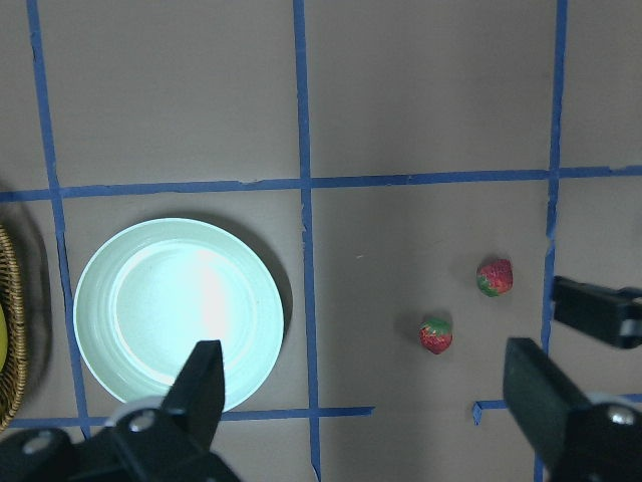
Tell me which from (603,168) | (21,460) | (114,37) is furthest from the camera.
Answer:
(603,168)

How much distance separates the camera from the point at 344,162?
0.443 m

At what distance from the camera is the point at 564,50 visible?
0.430m

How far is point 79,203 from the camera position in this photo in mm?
444

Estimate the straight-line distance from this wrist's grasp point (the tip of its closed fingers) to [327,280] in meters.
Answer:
0.304

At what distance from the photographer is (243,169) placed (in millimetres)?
442

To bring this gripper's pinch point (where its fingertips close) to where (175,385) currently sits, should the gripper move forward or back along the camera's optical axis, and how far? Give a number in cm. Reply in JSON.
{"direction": "back", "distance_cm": 4.0}

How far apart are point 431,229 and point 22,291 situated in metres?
0.404

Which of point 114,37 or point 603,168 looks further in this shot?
point 603,168

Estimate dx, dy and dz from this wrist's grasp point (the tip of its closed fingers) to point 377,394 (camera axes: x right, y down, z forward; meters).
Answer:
(0.039, 0.121, 0.326)

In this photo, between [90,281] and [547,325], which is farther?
[547,325]

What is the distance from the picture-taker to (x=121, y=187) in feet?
1.452

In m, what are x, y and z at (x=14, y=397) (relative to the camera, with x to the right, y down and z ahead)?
(-0.296, 0.149, 0.440)

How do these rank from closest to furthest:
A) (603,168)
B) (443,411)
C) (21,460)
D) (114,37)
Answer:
(21,460) → (114,37) → (603,168) → (443,411)

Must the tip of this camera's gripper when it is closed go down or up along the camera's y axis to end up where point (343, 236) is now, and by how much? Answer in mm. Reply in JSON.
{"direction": "up", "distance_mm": 41}

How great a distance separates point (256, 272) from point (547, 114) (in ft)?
1.021

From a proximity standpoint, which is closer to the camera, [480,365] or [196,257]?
[196,257]

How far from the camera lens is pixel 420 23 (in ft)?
1.389

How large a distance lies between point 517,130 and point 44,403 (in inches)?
21.34

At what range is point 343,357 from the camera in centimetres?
47.7

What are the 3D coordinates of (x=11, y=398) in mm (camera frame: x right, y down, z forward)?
(-300, 150, 442)

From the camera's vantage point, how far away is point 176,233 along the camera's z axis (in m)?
0.438

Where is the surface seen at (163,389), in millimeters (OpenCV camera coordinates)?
(-165, 149, 466)

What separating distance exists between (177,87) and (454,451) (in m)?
0.459

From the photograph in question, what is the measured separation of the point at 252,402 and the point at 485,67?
1.304 ft

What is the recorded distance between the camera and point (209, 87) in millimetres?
429

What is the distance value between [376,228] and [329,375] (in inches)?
6.22
